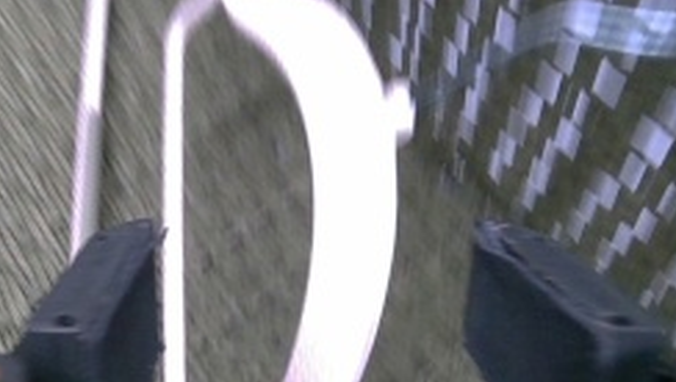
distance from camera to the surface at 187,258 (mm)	204
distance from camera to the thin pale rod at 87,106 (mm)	232
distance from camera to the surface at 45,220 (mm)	208
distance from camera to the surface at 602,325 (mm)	72
